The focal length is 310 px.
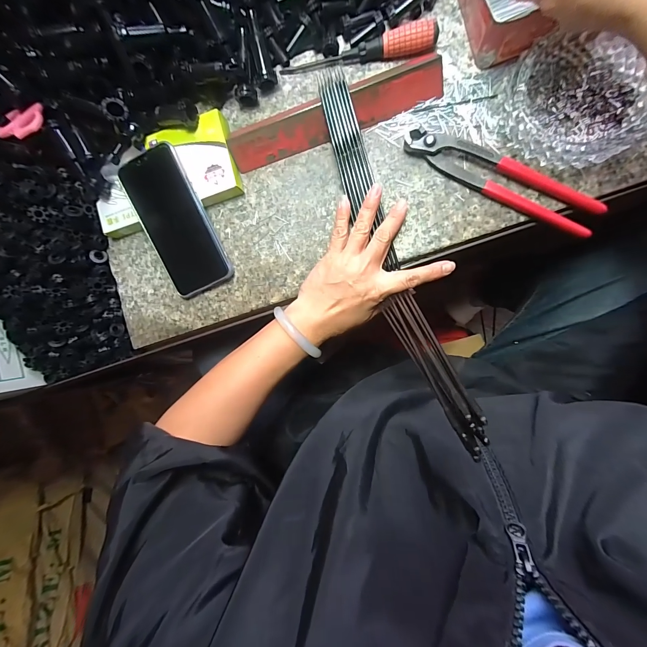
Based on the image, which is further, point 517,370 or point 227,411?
point 517,370

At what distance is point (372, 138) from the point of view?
33.2cm

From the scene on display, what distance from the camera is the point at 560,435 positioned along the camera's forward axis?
0.690 ft

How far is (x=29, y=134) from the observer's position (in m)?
0.340

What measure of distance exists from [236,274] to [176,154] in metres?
0.143

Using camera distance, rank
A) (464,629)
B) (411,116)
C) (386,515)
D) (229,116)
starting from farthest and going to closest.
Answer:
(229,116), (411,116), (386,515), (464,629)

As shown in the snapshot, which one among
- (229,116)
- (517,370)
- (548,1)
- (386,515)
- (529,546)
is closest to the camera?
(529,546)

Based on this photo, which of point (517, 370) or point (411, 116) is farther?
point (517, 370)

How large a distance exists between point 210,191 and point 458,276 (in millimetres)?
592

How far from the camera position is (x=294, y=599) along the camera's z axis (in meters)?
0.170

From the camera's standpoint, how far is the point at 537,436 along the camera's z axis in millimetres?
217

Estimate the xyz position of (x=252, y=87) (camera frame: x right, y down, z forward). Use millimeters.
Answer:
(-80, -265, 343)

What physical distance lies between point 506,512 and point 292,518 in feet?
0.434

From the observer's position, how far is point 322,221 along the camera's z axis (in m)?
0.342

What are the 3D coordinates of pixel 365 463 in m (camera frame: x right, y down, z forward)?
(0.032, 0.106, 0.231)

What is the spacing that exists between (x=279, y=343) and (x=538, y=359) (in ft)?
1.138

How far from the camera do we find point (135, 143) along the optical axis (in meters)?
0.340

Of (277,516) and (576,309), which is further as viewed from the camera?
(576,309)

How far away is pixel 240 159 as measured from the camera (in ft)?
1.139

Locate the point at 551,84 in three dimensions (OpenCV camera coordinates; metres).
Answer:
(0.218, -0.230, 0.293)

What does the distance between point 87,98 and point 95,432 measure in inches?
42.63

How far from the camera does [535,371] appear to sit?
406mm

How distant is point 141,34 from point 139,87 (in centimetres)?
5.0
